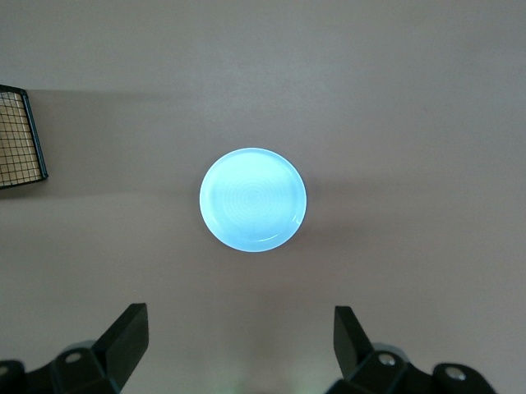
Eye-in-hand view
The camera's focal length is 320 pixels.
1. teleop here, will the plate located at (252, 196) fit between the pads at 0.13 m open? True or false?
False
